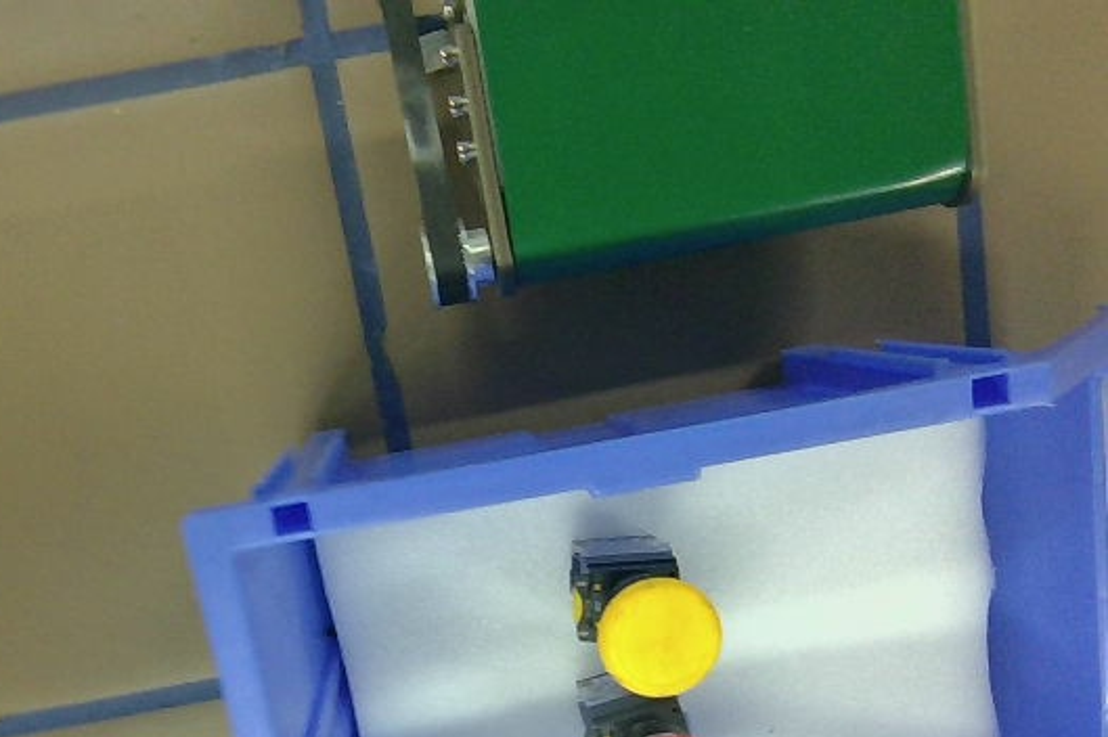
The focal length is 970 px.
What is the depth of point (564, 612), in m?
0.378
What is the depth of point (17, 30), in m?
0.357
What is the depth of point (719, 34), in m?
0.295
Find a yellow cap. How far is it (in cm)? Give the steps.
Position in the image: (658, 633)
Opposite edges: (597, 637), (721, 637)
Size in the image = 721 - 597 = 124 px
Actual size: about 3.8 cm
Distance = focal length * actual size / size in the image = 970 * 3.8 / 124 = 29.7 cm
